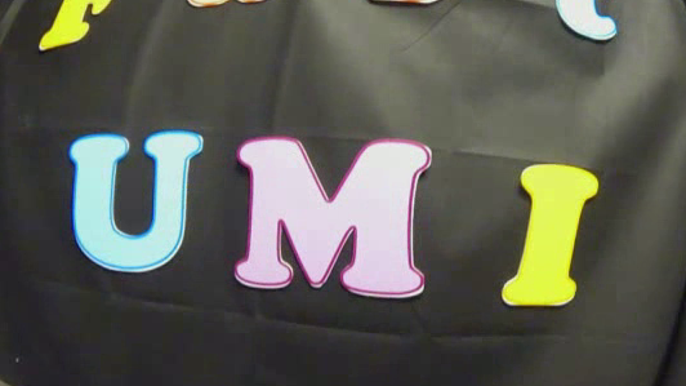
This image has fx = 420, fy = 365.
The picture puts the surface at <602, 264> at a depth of 70.8 centimeters.
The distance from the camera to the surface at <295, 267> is 76.8 centimeters.
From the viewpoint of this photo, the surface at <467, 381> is 71.8 centimeters away.
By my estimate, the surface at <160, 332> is 78.2 centimeters from the camera.
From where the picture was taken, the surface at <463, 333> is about 72.8 centimeters away.
